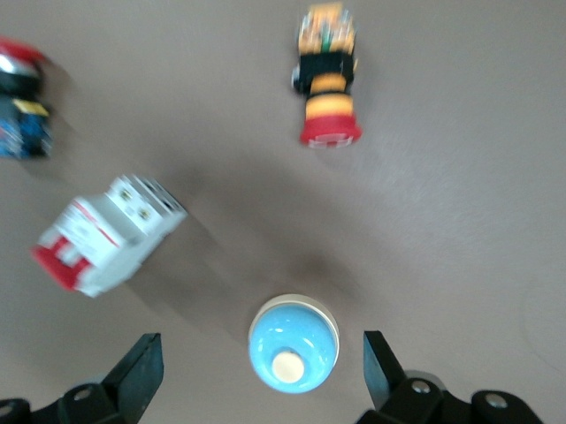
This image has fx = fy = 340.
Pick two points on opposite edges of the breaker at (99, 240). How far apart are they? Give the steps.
Actual size: about 8.9 cm
Edges: (59, 284), (155, 180)
Size in pixels = sqrt((155 - 59)^2 + (284 - 180)^2) = 142 px
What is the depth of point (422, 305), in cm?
23.6
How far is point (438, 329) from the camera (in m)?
0.236
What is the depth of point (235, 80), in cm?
23.6
